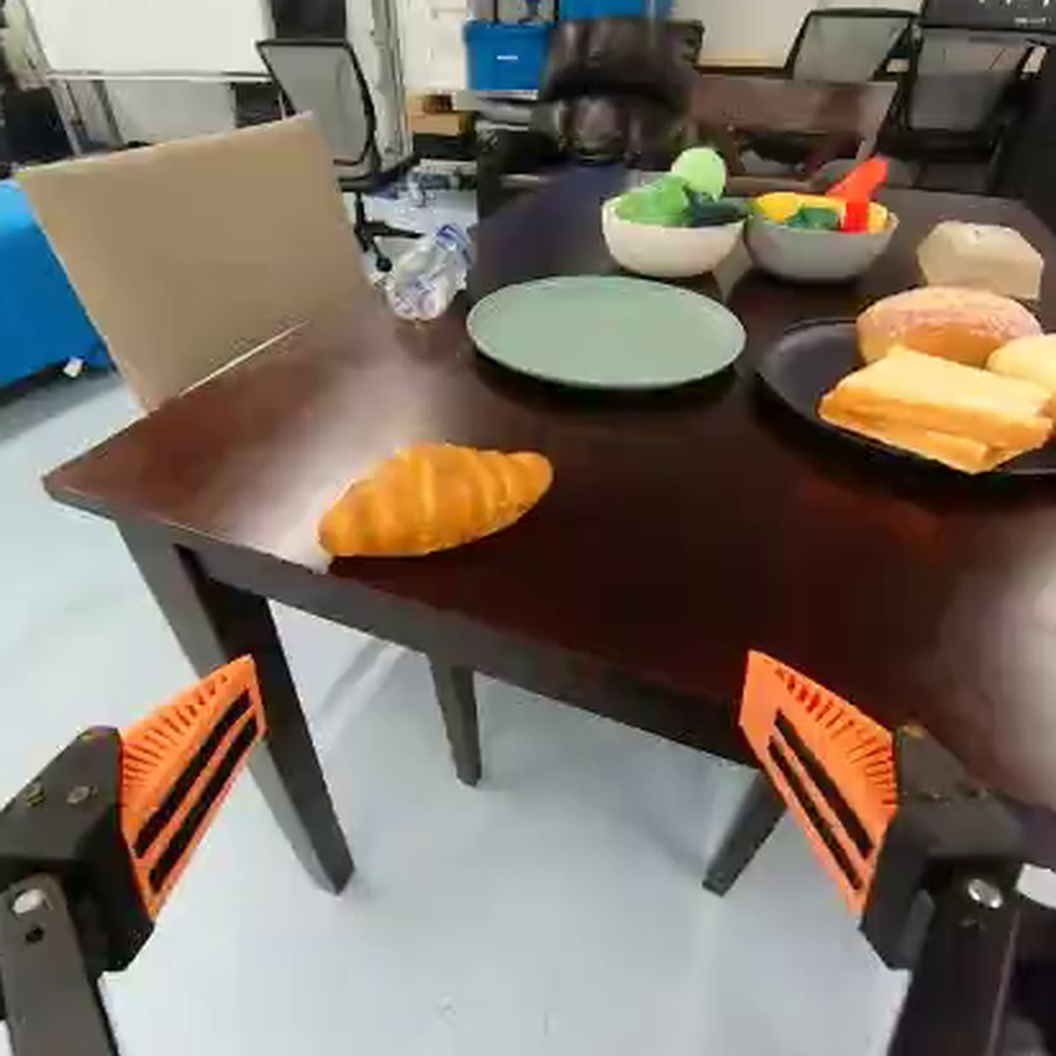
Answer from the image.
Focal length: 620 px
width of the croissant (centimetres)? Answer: Approximately 6.2 centimeters.
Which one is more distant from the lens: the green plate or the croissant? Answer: Probably the green plate.
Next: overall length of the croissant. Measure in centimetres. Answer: Probably 11.9 centimeters.
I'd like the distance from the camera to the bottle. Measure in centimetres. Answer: It's roughly 59.6 centimeters from the lens.
